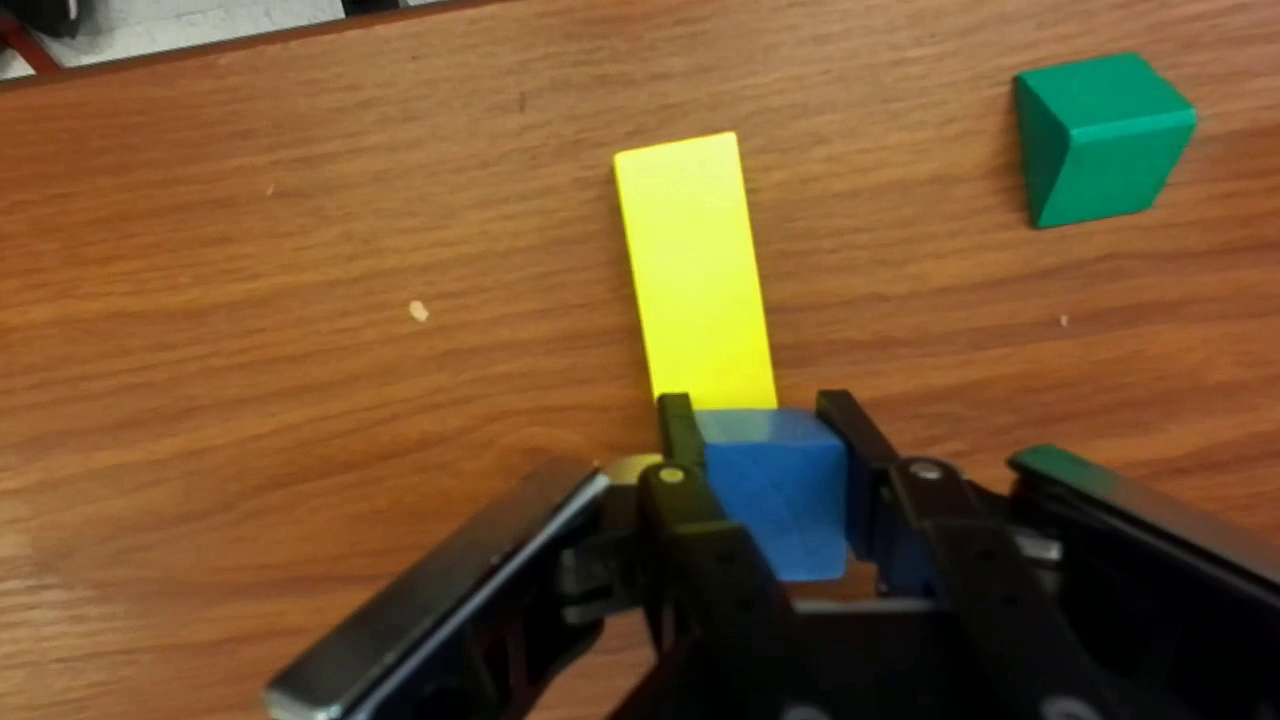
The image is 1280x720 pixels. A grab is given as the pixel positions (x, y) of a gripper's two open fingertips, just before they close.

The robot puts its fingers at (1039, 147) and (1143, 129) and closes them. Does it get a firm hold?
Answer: No

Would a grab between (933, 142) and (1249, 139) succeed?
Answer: Yes

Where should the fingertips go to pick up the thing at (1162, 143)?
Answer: [[975, 149], [1207, 130]]

